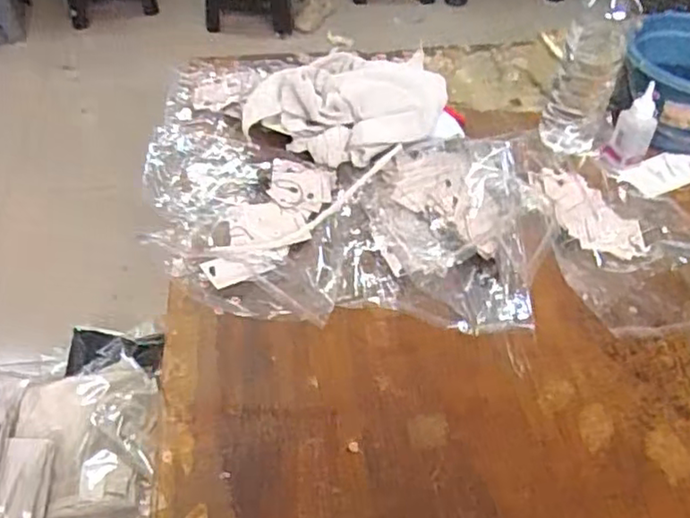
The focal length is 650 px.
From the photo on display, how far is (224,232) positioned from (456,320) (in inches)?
12.16

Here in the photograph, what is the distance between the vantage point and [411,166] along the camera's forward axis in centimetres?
87.6

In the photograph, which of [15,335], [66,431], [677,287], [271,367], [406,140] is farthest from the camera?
[15,335]

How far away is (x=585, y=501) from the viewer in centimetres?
64.5

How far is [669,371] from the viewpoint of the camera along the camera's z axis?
28.72 inches

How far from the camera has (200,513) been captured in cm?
61.2

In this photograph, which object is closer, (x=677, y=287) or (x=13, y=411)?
(x=677, y=287)

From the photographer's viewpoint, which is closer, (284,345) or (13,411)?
(284,345)

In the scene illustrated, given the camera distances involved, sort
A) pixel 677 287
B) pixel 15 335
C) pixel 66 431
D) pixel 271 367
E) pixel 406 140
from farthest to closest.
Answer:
pixel 15 335 → pixel 66 431 → pixel 406 140 → pixel 677 287 → pixel 271 367

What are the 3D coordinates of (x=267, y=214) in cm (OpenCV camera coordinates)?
(-10.2, -5.9, 84.8)

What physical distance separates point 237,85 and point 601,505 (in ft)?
2.38

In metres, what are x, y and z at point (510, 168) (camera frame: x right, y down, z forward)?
(0.216, -0.119, 0.862)

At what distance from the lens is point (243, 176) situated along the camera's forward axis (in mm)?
885

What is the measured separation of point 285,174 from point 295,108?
0.10 meters

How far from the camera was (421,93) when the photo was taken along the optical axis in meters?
0.95

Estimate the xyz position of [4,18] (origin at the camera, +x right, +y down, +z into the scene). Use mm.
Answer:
(-1311, -927, 2405)

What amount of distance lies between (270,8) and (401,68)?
1.51 meters

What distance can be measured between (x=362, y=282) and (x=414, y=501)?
0.800 feet

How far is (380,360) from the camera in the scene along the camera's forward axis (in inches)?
28.16

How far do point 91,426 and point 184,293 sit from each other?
26.36 inches

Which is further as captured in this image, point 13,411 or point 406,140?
point 13,411

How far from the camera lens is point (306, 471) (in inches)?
25.33

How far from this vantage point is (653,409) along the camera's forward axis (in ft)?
2.31
